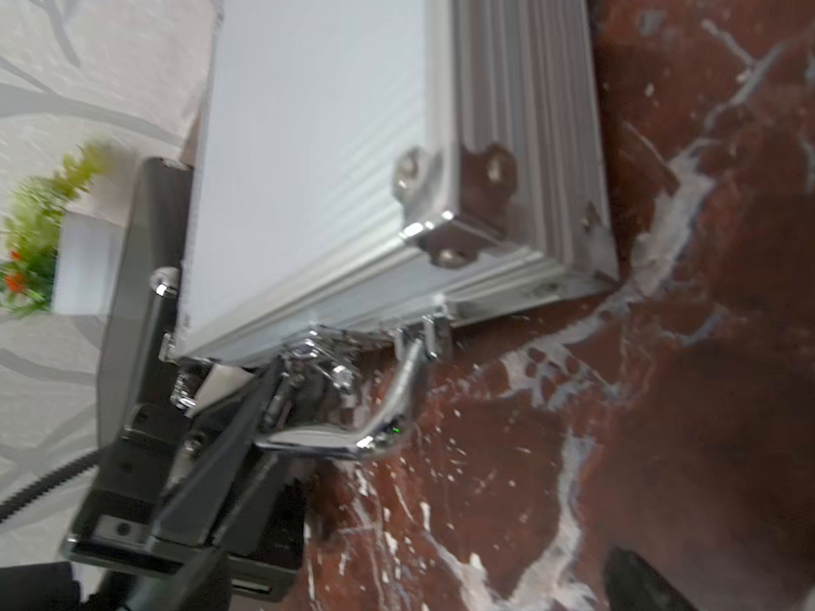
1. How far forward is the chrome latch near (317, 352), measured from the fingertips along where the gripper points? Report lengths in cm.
Approximately 8.2 cm.
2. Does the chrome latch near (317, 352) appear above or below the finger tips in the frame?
Above.
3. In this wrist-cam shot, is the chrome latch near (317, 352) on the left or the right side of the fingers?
Left.
